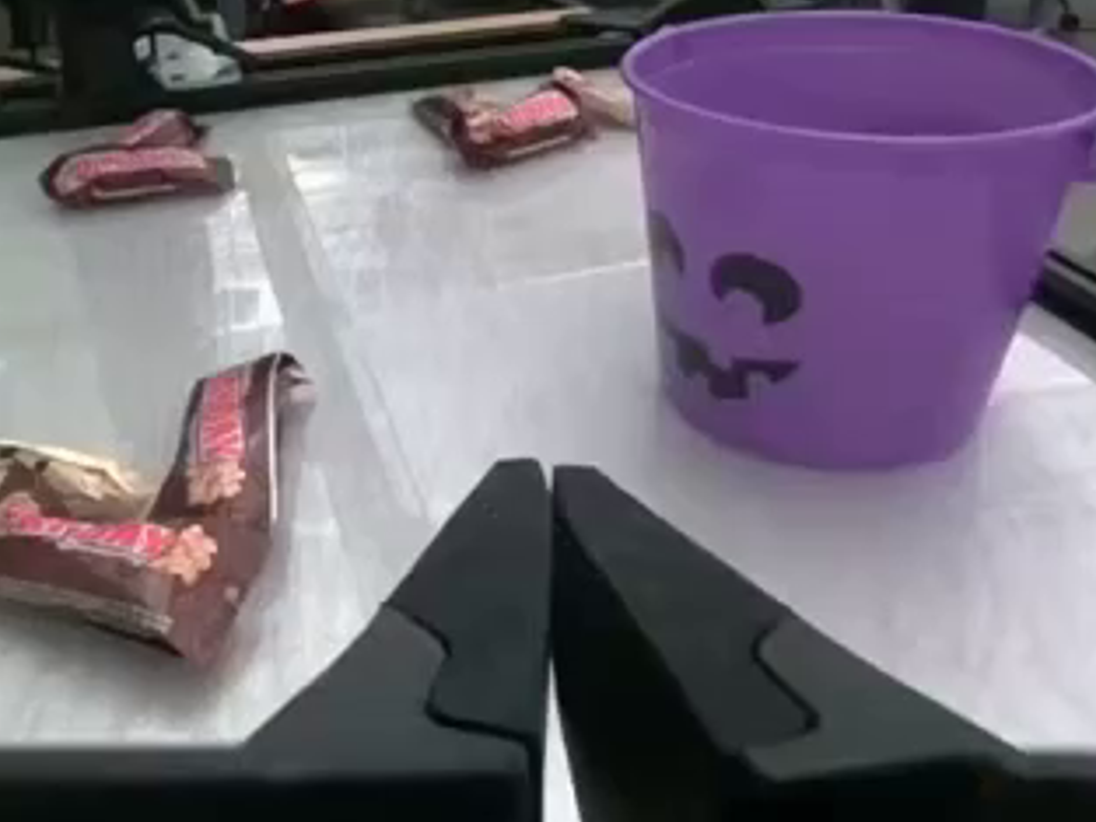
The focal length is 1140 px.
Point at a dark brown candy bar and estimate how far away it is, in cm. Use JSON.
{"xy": [96, 180], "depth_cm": 58.0}
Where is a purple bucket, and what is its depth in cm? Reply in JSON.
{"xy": [873, 145], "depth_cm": 29.5}
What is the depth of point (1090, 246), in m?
2.402
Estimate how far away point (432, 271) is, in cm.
50.2
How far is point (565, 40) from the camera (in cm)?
79.6
